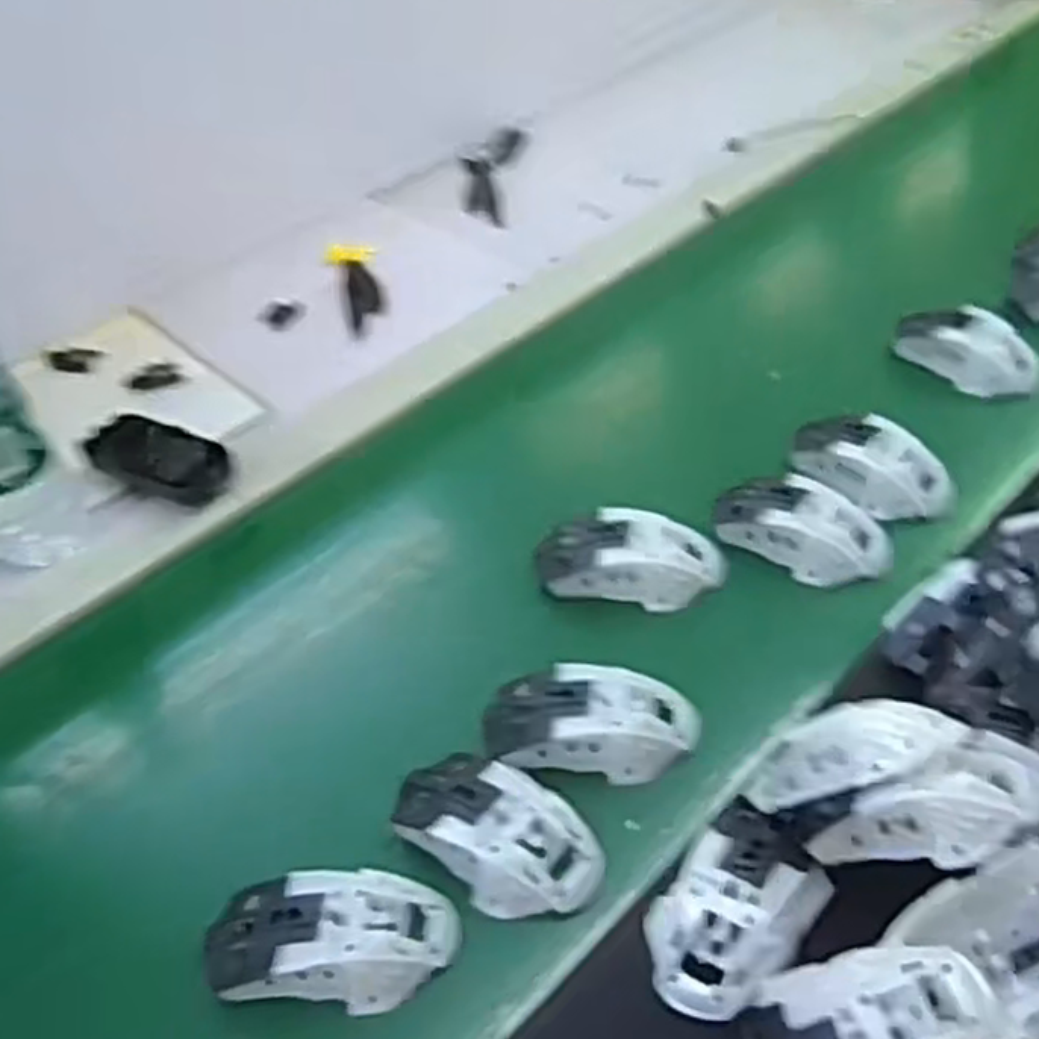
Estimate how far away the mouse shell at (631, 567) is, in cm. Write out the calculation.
Edge pixels: (538, 547), (726, 576)
True span ≈ 12.0 cm
Apparent span = √((726 − 538)² + (576 − 547)²) = 190 px
Focal length ≈ 1100 px
Depth = focal length × true span ÷ apparent span = 1100 × 12.0 ÷ 190 = 69.5 cm
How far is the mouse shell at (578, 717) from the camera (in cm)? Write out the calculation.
Edge pixels: (488, 704), (698, 740)
True span ≈ 11.7 cm
Apparent span = √((698 − 488)² + (740 − 704)²) = 213 px
Depth = focal length × true span ÷ apparent span = 1100 × 11.7 ÷ 213 = 60.4 cm
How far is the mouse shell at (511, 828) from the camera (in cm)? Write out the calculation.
Edge pixels: (427, 766), (581, 911)
True span ≈ 10.8 cm
Apparent span = √((581 − 427)² + (911 − 766)²) = 212 px
Depth = focal length × true span ÷ apparent span = 1100 × 10.8 ÷ 212 = 56.0 cm
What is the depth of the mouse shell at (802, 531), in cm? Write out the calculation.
Edge pixels: (726, 491), (884, 574)
True span ≈ 11.4 cm
Apparent span = √((884 − 726)² + (574 − 491)²) = 178 px
Depth = focal length × true span ÷ apparent span = 1100 × 11.4 ÷ 178 = 70.4 cm
